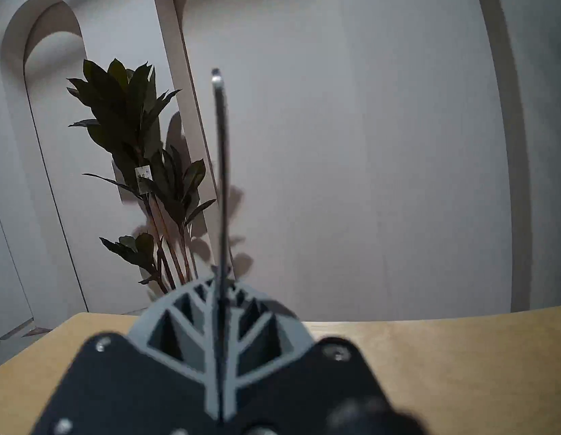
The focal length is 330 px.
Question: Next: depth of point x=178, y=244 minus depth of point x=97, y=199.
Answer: Roughly -0.30m

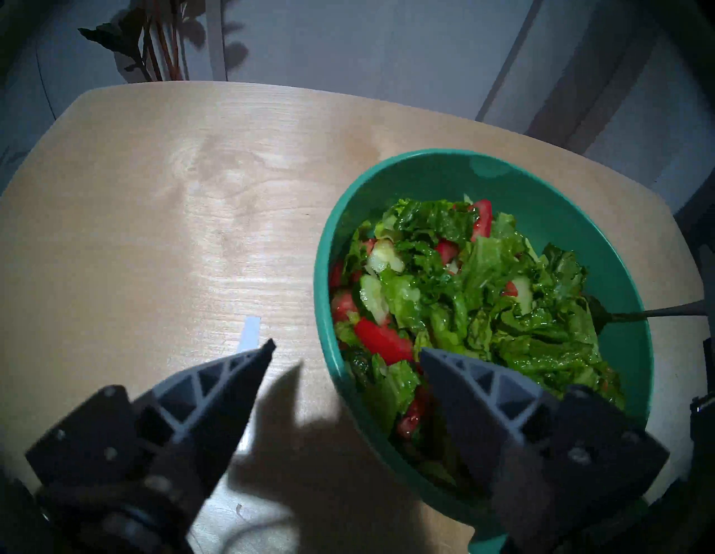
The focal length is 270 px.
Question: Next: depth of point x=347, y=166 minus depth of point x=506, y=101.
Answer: Roughly -1.06m

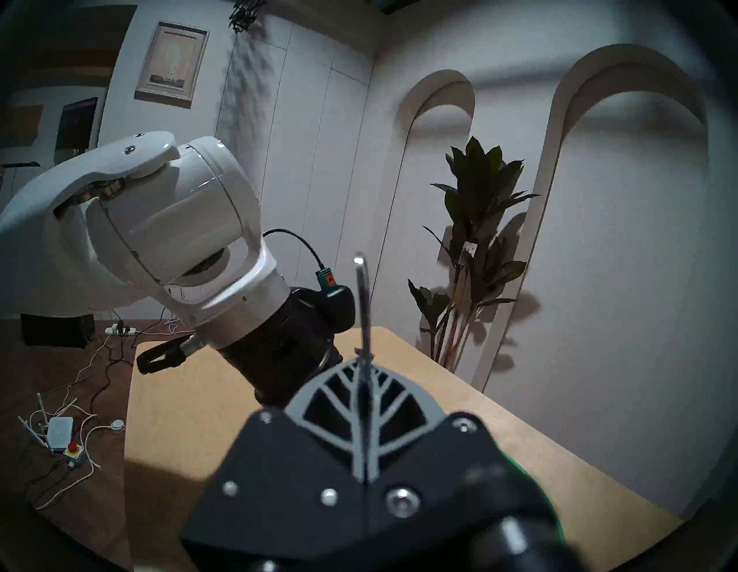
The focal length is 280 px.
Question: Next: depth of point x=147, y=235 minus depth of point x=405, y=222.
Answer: Roughly -2.18m

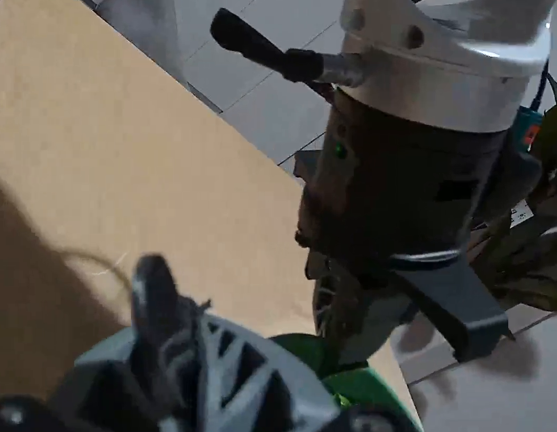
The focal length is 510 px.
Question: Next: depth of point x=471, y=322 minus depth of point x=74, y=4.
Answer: Roughly -0.28m

